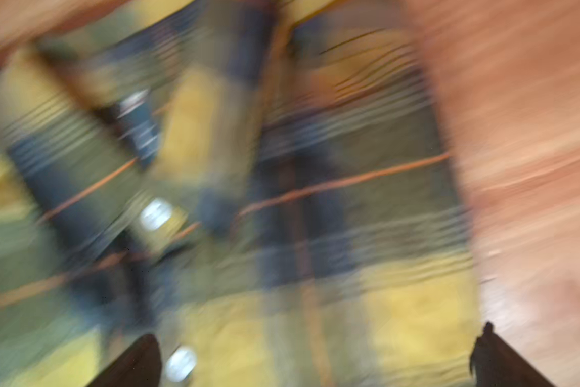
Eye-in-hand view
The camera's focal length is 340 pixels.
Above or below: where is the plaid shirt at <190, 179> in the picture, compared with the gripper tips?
Above.

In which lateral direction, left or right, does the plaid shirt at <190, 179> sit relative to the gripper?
Left.

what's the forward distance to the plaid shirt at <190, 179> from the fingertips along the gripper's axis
9.1 cm.

